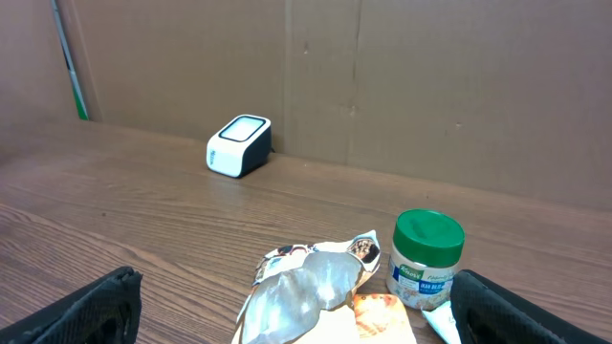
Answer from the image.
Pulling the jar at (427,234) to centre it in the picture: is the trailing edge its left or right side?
Right.
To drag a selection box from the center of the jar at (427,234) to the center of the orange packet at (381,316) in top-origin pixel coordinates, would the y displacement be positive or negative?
Positive.
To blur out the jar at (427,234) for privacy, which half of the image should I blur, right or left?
Right.
